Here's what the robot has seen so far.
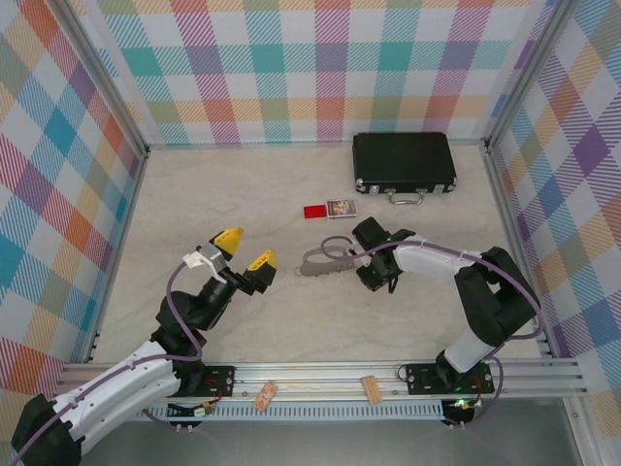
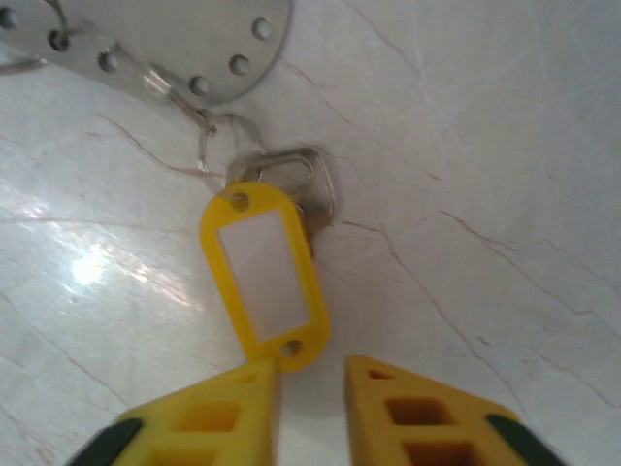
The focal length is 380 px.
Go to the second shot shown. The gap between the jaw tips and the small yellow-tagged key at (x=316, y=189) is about 1.8 in.
